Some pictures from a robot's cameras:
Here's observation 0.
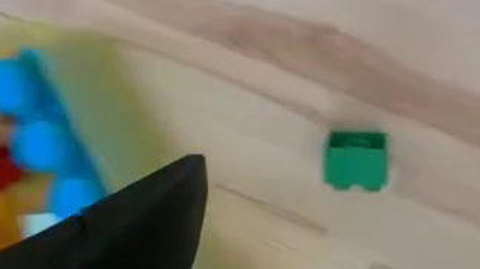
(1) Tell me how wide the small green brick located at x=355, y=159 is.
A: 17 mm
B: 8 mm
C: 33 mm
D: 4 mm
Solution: C
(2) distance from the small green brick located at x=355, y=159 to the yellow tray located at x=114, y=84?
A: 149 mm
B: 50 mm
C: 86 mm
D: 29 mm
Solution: A
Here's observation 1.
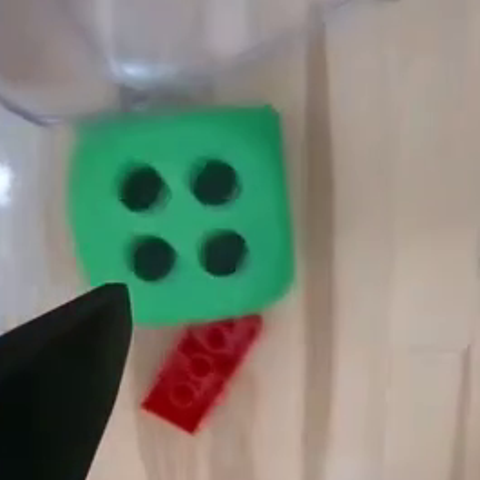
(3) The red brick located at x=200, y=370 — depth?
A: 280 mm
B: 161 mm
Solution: A
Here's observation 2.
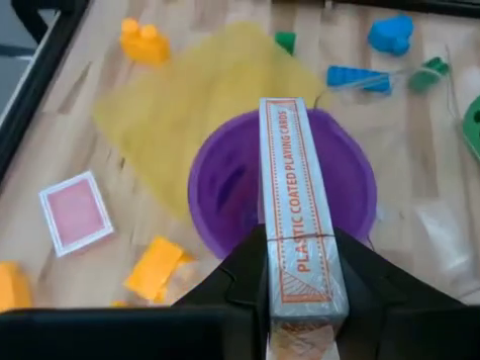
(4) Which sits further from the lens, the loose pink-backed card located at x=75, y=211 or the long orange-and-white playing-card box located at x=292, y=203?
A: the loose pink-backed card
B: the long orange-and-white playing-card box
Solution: A
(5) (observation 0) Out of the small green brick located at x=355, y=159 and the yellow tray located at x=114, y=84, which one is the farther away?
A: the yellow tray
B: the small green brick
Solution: A
